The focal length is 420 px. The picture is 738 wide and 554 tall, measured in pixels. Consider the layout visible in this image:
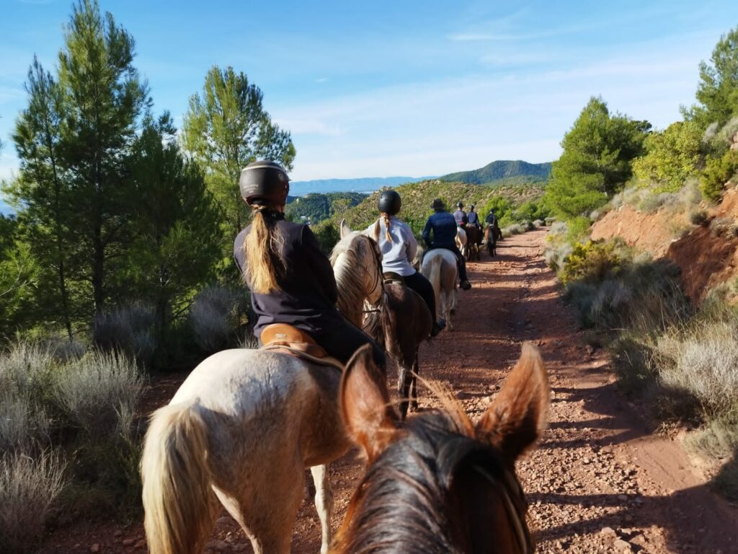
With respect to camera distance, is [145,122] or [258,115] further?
[258,115]

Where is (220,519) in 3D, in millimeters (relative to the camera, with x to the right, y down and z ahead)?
(-1365, 2229, 3859)

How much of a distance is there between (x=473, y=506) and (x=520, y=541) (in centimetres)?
24

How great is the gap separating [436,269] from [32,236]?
1005 centimetres

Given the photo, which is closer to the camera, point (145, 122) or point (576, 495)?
point (576, 495)

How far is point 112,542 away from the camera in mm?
3383

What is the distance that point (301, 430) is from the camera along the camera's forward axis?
2367 millimetres

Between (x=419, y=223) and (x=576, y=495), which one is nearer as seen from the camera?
(x=576, y=495)

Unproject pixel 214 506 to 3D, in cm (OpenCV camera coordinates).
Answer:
(-73, 108, 197)

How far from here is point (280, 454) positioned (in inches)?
85.7

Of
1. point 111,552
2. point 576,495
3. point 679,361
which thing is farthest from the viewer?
point 679,361

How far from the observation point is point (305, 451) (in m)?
2.44

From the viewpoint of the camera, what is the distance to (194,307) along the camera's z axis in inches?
344

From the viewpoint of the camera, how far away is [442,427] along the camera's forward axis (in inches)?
40.6

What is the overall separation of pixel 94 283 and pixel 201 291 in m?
3.92

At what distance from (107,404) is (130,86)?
11.0 meters

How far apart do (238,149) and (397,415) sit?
20425 millimetres

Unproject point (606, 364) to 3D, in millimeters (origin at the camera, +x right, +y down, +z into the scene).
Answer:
(3831, 1413, 6754)

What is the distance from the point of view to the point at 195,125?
19344mm

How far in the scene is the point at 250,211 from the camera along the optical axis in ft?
56.4

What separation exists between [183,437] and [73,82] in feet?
44.2

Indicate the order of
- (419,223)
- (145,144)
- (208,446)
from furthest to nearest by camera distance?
(419,223), (145,144), (208,446)

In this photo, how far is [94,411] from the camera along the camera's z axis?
4.60m
